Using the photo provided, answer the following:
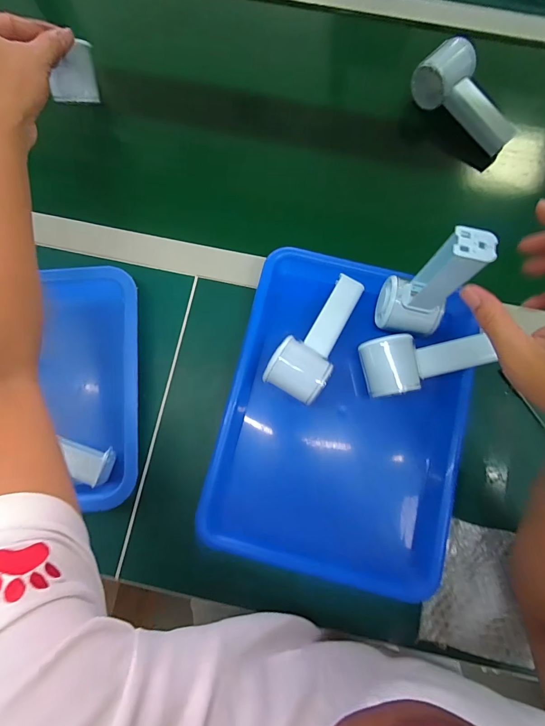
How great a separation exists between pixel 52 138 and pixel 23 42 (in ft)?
1.44

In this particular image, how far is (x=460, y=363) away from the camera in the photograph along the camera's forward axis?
34.4 cm

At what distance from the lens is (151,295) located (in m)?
0.44

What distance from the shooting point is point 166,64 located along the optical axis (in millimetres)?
712

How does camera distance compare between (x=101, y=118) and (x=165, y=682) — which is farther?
(x=101, y=118)

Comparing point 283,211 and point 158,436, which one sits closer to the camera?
point 158,436

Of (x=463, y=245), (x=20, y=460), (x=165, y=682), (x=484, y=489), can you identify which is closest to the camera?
(x=165, y=682)

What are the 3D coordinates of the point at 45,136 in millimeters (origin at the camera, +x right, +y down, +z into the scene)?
(-430, -429, 671)

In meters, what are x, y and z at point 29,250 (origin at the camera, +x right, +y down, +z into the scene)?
(-0.213, -0.098, 0.309)

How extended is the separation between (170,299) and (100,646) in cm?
34.2

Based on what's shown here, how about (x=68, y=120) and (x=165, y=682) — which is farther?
(x=68, y=120)

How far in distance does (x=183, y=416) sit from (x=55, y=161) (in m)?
0.63

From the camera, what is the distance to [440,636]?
1.186 ft

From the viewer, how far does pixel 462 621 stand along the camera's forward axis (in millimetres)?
361

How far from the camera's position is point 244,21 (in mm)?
673

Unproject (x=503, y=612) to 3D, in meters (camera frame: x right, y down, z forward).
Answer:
(0.232, 0.251, 0.357)

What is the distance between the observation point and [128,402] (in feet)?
1.24

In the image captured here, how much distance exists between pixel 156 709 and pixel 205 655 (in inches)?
1.68

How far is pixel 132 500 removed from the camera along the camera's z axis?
0.39m

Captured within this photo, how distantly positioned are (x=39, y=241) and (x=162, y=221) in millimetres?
512

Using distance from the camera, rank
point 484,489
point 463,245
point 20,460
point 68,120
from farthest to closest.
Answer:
point 68,120 > point 484,489 > point 463,245 > point 20,460

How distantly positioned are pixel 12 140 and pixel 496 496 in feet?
1.90

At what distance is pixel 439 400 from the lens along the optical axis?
15.39 inches
